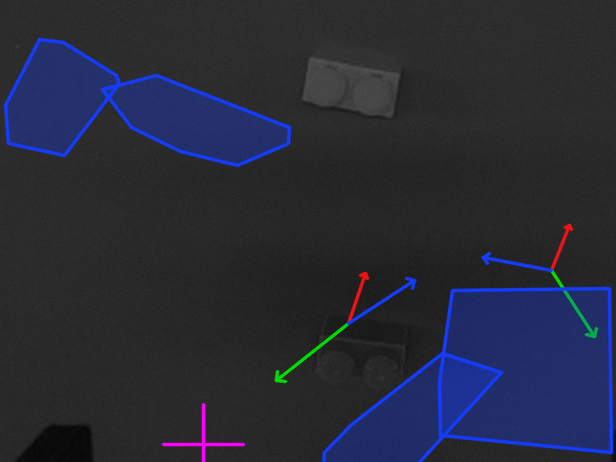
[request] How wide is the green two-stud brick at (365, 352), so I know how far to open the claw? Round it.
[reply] Something like 0.06 m.
